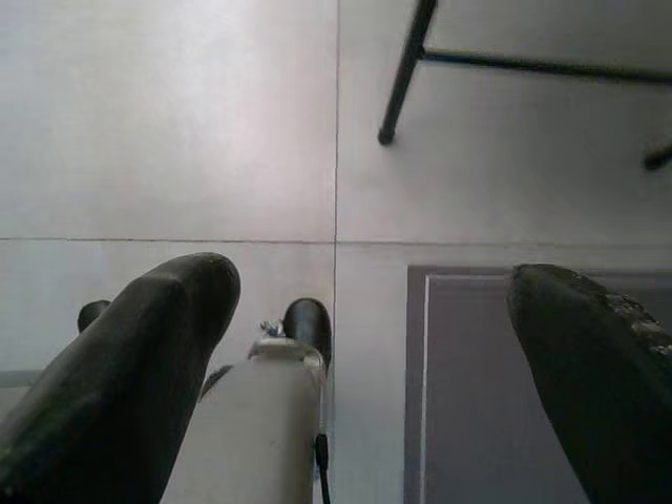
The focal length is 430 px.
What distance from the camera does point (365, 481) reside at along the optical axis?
24.46 inches

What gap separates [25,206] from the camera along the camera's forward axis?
0.610 m

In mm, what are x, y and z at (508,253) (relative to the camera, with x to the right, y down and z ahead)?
(251, 9, 619)

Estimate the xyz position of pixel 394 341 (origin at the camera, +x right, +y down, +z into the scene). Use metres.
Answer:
(0.084, 0.137, 0.618)

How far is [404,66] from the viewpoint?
49.8cm

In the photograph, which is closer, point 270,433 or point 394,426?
point 270,433

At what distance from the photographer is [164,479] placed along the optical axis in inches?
2.93

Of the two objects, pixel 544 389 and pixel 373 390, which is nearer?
pixel 544 389

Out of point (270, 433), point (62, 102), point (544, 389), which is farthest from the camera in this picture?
point (62, 102)

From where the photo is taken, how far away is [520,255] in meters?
0.618

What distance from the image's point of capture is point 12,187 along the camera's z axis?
609mm

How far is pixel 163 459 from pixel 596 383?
7.3cm

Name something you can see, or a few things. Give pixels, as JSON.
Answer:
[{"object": "dark mat", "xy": [504, 399]}]

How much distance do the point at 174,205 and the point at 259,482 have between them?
0.534 metres

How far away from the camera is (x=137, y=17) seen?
1.987 ft

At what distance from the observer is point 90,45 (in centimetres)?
60.7

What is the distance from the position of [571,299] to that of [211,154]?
0.597 m

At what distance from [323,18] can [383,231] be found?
1.044 ft
